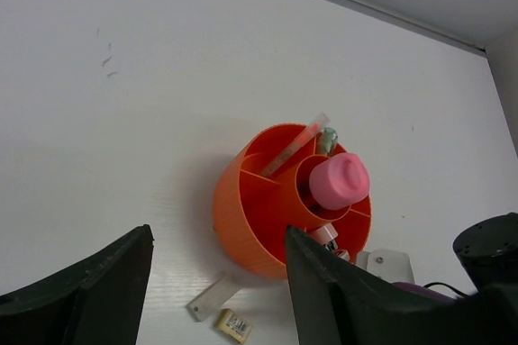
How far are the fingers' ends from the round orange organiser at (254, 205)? 0.205 m.
